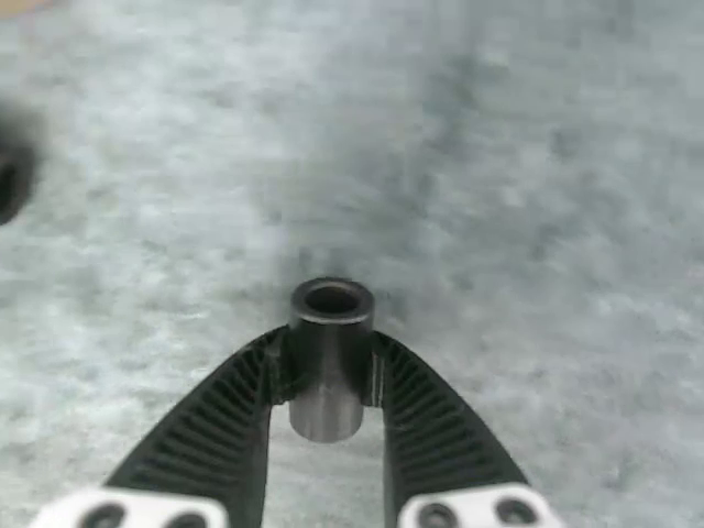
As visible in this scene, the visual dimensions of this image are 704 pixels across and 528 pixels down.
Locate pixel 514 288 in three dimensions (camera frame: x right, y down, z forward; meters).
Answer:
(0.037, 0.006, 0.121)

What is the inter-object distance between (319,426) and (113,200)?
0.230 feet

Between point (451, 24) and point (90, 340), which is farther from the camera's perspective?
point (90, 340)

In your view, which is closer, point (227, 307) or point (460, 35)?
point (460, 35)

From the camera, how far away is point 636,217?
0.374 feet

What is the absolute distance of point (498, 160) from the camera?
0.359 ft

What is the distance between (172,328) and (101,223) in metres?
0.030

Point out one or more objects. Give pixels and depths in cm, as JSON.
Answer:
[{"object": "dark sleeve", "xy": [328, 380], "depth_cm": 10.8}]

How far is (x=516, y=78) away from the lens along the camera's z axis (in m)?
0.103

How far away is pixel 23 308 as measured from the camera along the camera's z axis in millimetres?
124

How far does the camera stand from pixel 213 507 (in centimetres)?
7.3

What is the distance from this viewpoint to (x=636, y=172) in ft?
0.361

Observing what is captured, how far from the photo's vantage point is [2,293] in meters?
0.122

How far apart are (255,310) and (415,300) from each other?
40 mm

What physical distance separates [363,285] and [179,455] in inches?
2.19

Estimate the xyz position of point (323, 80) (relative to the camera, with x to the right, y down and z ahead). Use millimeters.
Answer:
(-8, -39, 104)

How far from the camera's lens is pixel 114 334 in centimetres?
12.7
